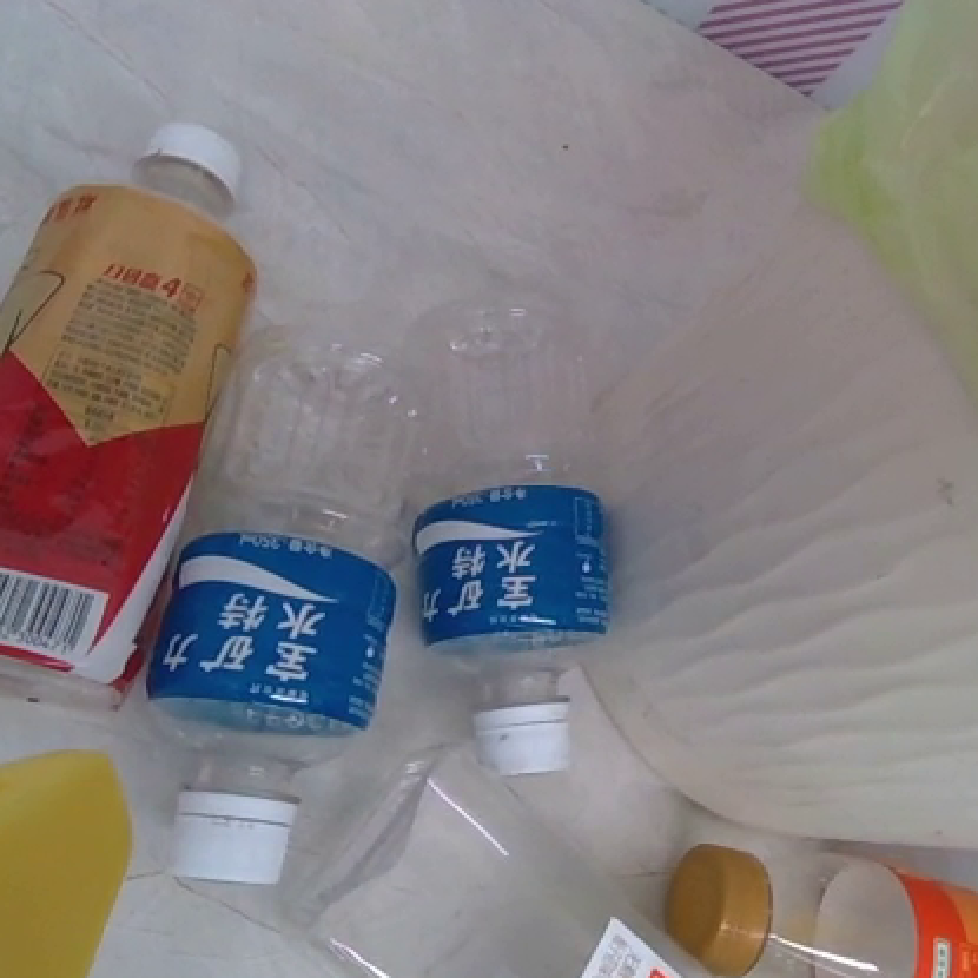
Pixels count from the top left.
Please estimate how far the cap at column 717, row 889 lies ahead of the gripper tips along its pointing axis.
14.4 cm
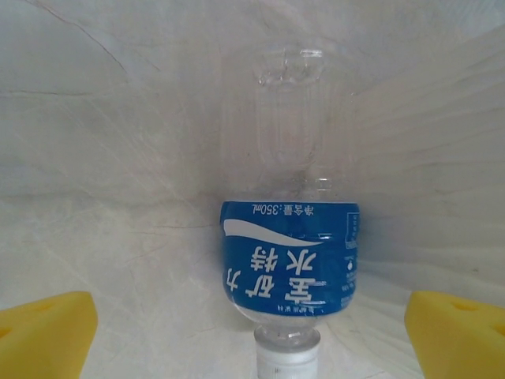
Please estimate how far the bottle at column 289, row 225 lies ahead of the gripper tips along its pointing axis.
4.4 cm
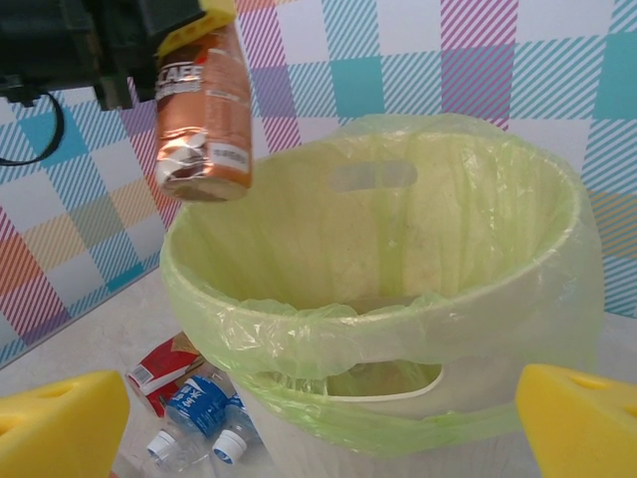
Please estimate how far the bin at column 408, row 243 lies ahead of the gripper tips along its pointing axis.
30.0 cm
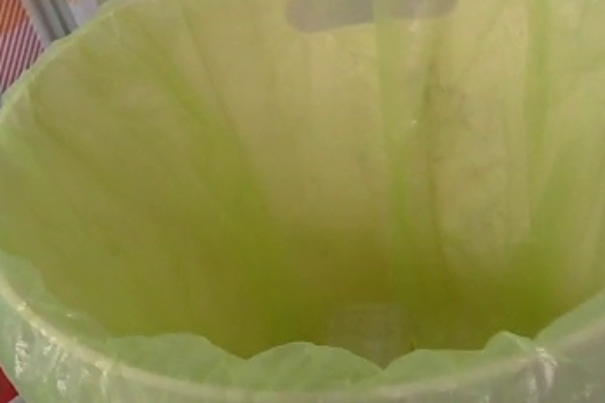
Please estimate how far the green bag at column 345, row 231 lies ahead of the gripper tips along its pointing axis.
28.9 cm
